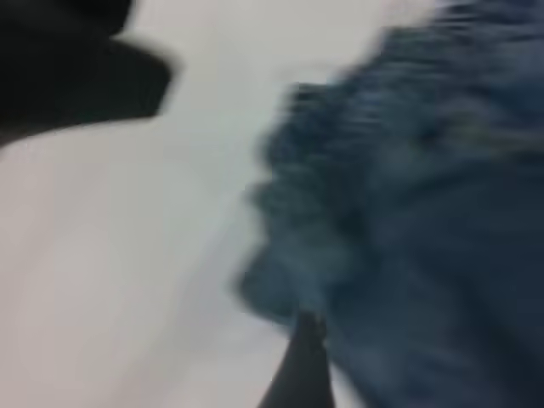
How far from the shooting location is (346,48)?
36.6 centimetres

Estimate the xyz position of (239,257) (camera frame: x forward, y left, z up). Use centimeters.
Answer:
(37.6, 2.0, -3.6)

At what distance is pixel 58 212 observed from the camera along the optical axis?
59.4 cm

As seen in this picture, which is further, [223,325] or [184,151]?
[184,151]

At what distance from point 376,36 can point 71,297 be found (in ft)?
1.227

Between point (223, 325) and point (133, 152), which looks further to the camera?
point (133, 152)

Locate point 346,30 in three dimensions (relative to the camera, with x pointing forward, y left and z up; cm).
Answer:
(37.1, -5.6, 12.7)

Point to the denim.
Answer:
(424, 212)

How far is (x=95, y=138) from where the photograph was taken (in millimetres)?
592

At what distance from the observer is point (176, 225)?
1.436 feet

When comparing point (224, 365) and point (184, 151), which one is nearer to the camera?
point (224, 365)

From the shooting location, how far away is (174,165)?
468mm

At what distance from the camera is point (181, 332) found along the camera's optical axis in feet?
1.286

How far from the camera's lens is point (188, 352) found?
0.381 m

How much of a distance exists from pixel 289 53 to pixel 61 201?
0.336 meters

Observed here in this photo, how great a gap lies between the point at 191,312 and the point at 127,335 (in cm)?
8.1

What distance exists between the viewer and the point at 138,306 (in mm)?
438

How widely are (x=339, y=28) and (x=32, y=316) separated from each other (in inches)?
16.82
